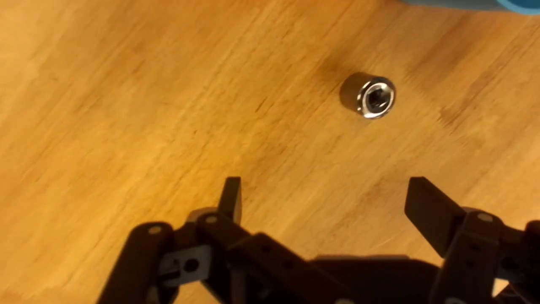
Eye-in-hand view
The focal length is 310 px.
**Question:** Camera-to-small metal cylinder located at (368, 90) range?
**Answer:** 7.7 in

**Question:** Not the length, the width: how wide is the small metal cylinder located at (368, 90)?
**Answer:** 1.4 in

